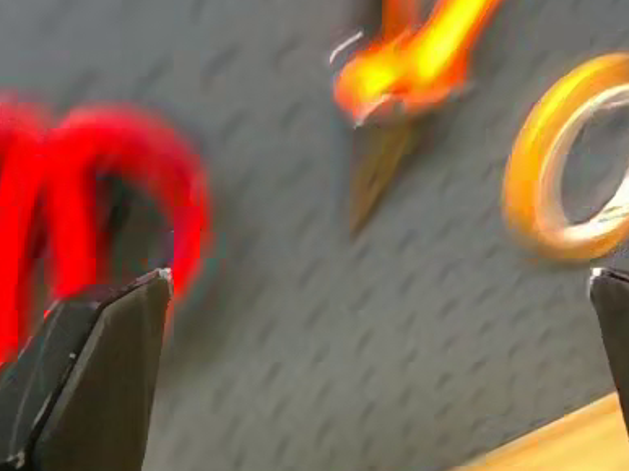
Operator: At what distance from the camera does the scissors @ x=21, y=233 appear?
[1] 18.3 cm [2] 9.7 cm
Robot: 1
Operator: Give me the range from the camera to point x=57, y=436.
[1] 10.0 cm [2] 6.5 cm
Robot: 2
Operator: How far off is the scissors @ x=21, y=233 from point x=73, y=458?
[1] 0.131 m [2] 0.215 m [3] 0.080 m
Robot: 1
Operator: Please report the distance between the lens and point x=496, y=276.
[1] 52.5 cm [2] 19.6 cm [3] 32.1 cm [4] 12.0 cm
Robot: 3
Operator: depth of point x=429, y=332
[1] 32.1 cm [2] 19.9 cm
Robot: 1
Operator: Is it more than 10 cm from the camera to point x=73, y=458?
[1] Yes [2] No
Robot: 2
